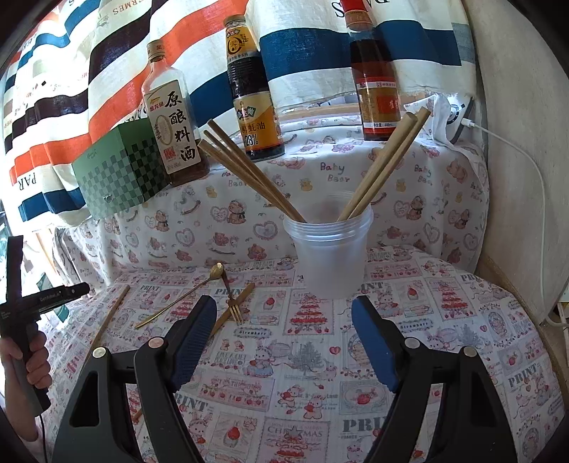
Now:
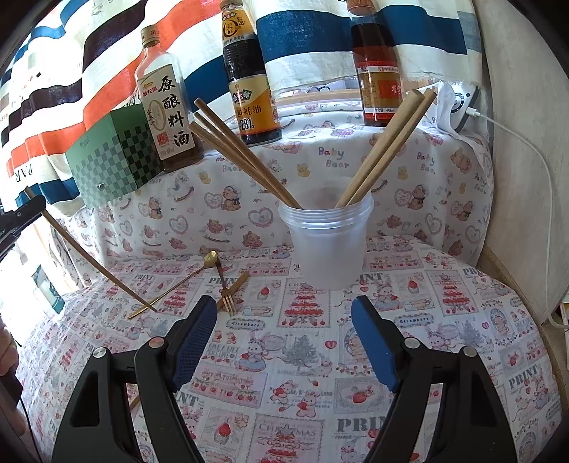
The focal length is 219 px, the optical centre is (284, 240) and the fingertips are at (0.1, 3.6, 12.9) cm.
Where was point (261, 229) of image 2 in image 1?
[265, 242]
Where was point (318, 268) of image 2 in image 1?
[321, 278]
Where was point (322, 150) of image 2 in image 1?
[324, 165]
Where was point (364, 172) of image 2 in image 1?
[365, 187]
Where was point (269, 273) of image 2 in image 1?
[273, 284]
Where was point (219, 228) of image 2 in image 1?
[225, 241]
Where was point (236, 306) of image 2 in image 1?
[243, 315]
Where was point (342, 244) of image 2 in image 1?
[344, 255]
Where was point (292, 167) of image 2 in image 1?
[295, 182]
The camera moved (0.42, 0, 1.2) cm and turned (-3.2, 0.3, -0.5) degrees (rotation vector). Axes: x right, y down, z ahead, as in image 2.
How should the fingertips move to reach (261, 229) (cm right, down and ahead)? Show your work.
In image 1: (265, 242)
Lens distortion: small
With the camera's turn undone = (265, 242) rotated by (3.2, -0.3, 0.5) degrees = (264, 230)
Shift in x = 264 - 261 = 3 px, too small to triangulate
Depth ≈ 32.0 cm
Right of the camera = (x - centre x) · depth / focal length = (261 - 284) · 32.0 / 219 = -3.4 cm
Down from the camera = (y - centre y) · depth / focal length = (229 - 240) · 32.0 / 219 = -1.6 cm
From the fingertips = (right, down, depth) - fingertips = (-3.4, -1.6, 32.0) - (0.1, 3.6, 12.9) = (-3.5, -5.2, 19.1) cm
Between the fingers? no
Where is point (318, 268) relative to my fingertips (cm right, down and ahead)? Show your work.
In image 1: (321, 278)
Lens distortion: small
With the camera's turn undone = (321, 278) rotated by (3.2, -0.3, 0.5) degrees = (319, 266)
Shift in y = 266 - 268 = -2 px, too small to triangulate
Depth ≈ 22.8 cm
Right of the camera = (x - centre x) · depth / focal length = (318 - 284) · 22.8 / 219 = 3.5 cm
Down from the camera = (y - centre y) · depth / focal length = (268 - 240) · 22.8 / 219 = 2.9 cm
From the fingertips = (right, down, depth) - fingertips = (3.5, 2.9, 22.8) - (0.1, 3.6, 12.9) = (3.4, -0.7, 9.9) cm
Between the fingers? no
